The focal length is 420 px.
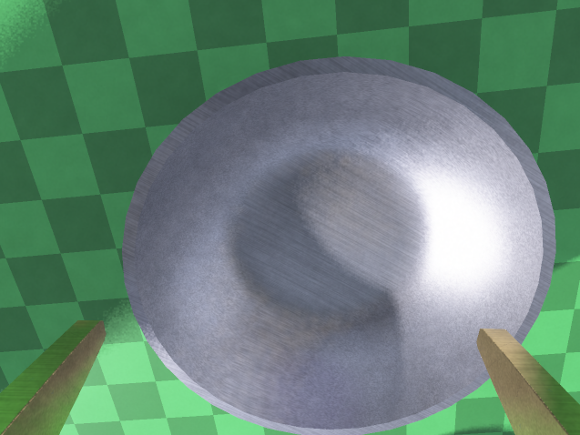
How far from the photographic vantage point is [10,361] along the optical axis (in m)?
0.155

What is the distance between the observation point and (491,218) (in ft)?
0.363

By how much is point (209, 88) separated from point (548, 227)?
93mm

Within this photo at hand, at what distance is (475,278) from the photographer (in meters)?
0.120

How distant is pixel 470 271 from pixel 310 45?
78mm

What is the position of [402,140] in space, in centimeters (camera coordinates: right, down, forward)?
(3.0, -2.0, 11.0)

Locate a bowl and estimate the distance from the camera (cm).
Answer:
(337, 245), 12.9 cm

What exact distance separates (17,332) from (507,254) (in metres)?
0.163

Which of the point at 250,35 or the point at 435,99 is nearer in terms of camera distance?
the point at 435,99

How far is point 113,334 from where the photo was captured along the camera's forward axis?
0.149m

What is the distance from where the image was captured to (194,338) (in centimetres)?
12.2

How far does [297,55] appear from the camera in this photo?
112 mm

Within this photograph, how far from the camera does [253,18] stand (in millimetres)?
109

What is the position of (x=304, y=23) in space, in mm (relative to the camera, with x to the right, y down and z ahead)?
(4, -51, 109)

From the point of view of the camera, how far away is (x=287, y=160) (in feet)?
0.391

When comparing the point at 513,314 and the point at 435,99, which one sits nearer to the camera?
the point at 435,99

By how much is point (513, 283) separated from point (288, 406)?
0.074 metres

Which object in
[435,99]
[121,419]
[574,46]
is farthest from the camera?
[121,419]
